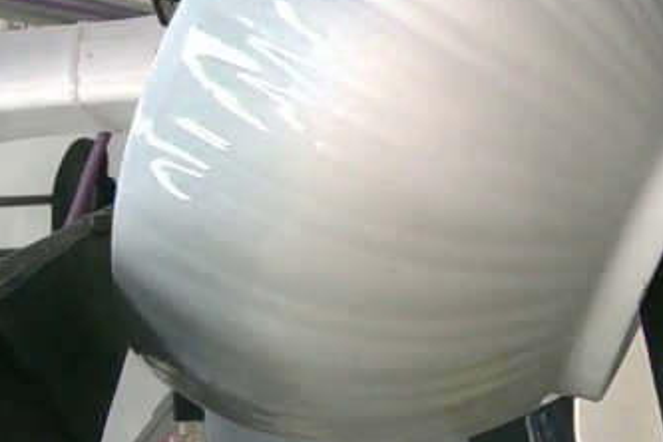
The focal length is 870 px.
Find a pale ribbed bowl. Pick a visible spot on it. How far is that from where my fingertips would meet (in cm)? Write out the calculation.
Where the fingertips would meet: at (383, 224), depth ≈ 14.9 cm
Pale ribbed bowl: at (431, 118), depth ≈ 10.4 cm
Ahead = object depth − fingertip depth = 10.4 − 14.9 = -4.5 cm
Right of the fingertips ≈ 0.8 cm
Down from the fingertips ≈ -1.8 cm
Straight-line distance = √(ahead² + right² + down²) = √((-4.5)² + 0.8² + (-1.8)²) = 4.9 cm
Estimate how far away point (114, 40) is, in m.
0.447
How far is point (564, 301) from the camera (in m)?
0.118
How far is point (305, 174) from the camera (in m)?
0.104
